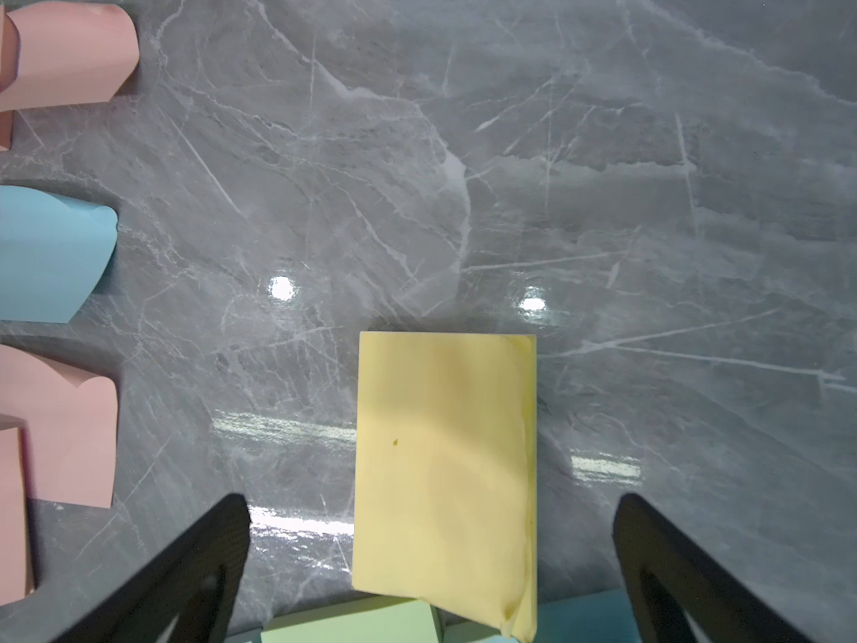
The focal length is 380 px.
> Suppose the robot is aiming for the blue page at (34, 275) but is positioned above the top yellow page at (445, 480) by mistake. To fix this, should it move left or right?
left
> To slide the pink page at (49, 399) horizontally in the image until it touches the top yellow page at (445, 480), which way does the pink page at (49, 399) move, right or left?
right
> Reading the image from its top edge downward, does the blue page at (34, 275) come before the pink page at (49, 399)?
yes
